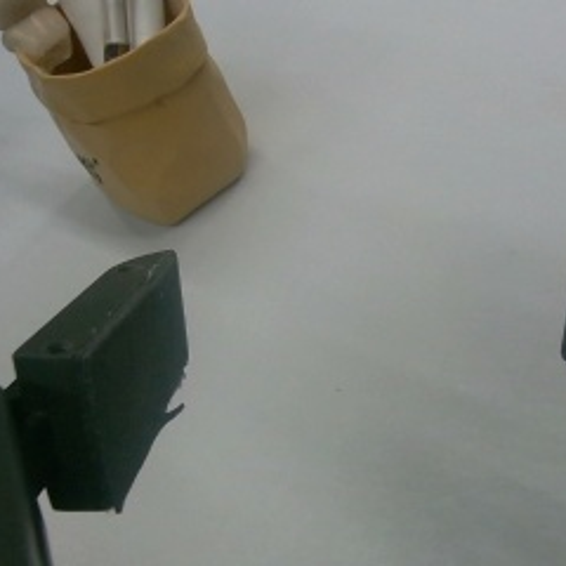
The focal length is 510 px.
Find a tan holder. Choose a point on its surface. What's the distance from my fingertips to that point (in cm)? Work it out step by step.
Where the fingertips would meet: pixel (379, 322), depth ≈ 11.2 cm
Tan holder: pixel (147, 114), depth ≈ 18.9 cm
Ahead = object depth - fingertip depth = 18.9 - 11.2 = 7.7 cm
Right of the fingertips ≈ -8.0 cm
Down from the fingertips ≈ -7.1 cm
Distance = √(ahead² + right² + down²) = √(7.7² + (-8.0)² + (-7.1)²) = 13.2 cm
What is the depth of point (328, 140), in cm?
24.8
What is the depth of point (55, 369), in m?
0.066
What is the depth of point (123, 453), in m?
0.075
